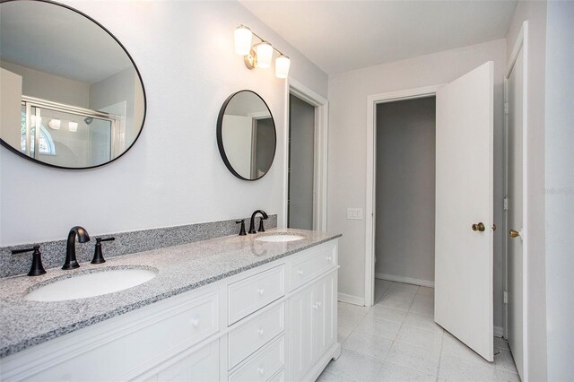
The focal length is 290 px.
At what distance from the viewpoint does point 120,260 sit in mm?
1200

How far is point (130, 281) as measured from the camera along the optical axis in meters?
1.12

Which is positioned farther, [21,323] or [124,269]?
[124,269]

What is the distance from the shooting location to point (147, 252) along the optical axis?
1.36 meters

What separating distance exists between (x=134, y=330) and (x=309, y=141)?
2775mm

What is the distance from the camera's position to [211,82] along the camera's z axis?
1.76 m

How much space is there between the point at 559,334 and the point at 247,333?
125cm

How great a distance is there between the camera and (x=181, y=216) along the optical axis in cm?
157

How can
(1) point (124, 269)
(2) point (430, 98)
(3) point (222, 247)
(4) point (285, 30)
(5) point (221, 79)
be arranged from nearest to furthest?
(1) point (124, 269) < (3) point (222, 247) < (5) point (221, 79) < (4) point (285, 30) < (2) point (430, 98)

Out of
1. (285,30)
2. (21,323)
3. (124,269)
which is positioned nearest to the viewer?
(21,323)

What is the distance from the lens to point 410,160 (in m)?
3.75

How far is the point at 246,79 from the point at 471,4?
1.62 metres

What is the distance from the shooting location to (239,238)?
1775 millimetres

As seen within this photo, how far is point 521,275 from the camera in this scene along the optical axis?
173 cm

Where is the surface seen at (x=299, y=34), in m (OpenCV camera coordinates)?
(0.10, -1.29, 2.38)

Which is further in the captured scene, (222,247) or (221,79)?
(221,79)

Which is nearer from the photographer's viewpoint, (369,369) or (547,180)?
(547,180)

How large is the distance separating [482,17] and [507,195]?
1.34 m

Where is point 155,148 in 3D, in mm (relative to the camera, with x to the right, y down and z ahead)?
(-655, -212, 1442)

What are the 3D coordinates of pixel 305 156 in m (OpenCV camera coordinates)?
(0.21, -0.40, 3.37)

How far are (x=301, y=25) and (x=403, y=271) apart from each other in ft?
10.3

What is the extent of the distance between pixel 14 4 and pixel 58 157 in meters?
0.53

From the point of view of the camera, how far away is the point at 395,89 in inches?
113
